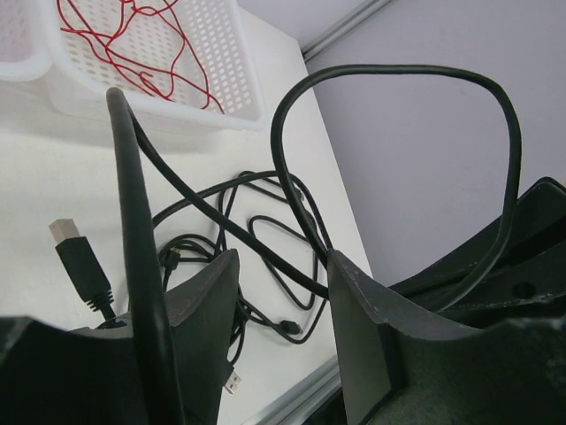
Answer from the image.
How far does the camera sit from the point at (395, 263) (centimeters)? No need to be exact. 82 centimeters.
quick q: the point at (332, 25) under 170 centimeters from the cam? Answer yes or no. Yes.
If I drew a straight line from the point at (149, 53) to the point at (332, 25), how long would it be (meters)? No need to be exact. 0.55 meters.
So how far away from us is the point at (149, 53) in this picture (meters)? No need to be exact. 0.47 meters.
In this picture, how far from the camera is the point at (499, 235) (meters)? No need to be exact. 0.17 meters.
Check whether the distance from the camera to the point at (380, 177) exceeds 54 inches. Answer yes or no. No.
